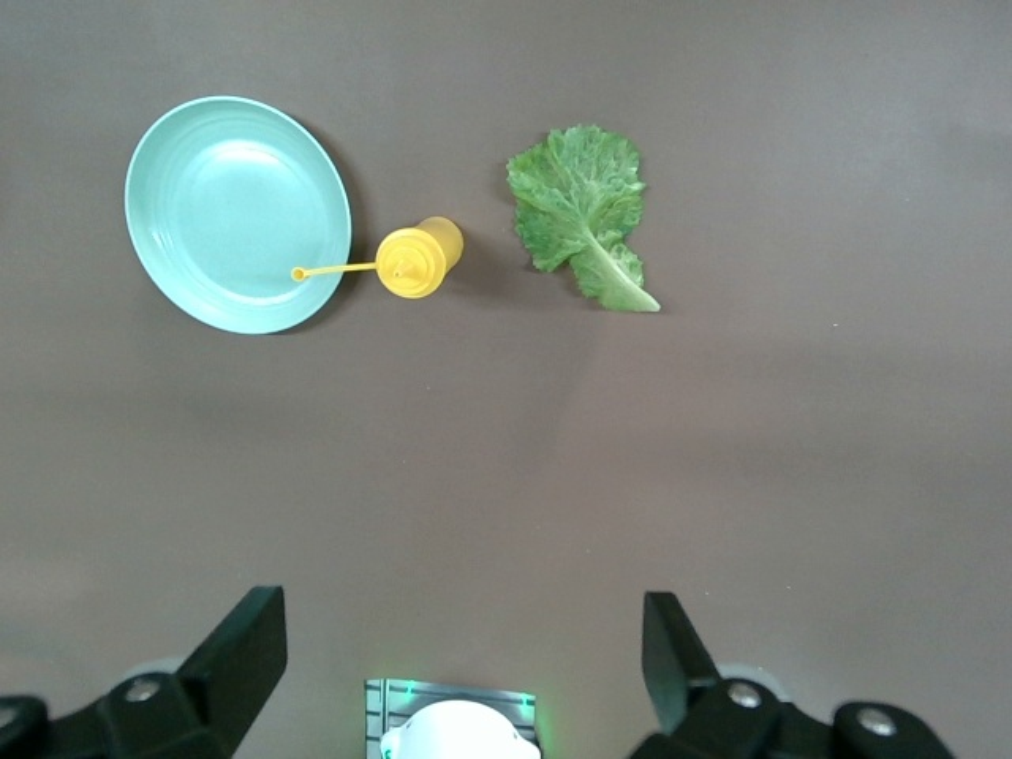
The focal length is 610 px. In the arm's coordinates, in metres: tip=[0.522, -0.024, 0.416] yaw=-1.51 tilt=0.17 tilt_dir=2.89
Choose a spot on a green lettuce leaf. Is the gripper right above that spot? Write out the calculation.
Green lettuce leaf: pixel (577, 188)
Going straight down, the gripper lands at: (517, 320)
Error right in the image ≈ 0.052 m
Error up in the image ≈ 0.115 m
Image right, in the arm's axes = (cos(yaw), sin(yaw)) = (cos(-1.51), sin(-1.51)) = (0.061, -0.998)
Image up, in the arm's axes = (-sin(yaw), cos(yaw)) = (0.998, 0.061)
Move = error right · image right + error up · image up = 0.052 · (0.061, -0.998) + 0.115 · (0.998, 0.061) = (0.118, -0.045) m
Target = tip + move = (0.522, -0.024) + (0.118, -0.045) = (0.640, -0.069) m
Length of the move = √(0.118² + (-0.045)²) = 0.126 m
Lined up (within 0.02 m)? 0.126 ≥ 0.02, so no
